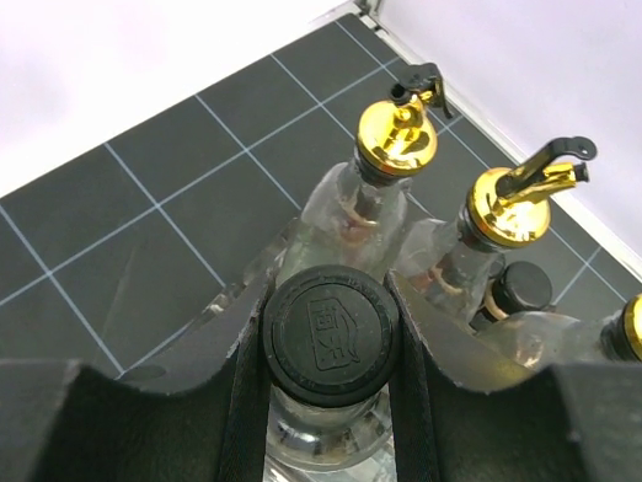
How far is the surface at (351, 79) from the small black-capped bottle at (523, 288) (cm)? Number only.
31.9

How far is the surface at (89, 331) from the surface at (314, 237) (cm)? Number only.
23.4

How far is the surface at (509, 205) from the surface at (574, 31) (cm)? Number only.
39.9

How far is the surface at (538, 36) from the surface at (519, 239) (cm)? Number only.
41.9

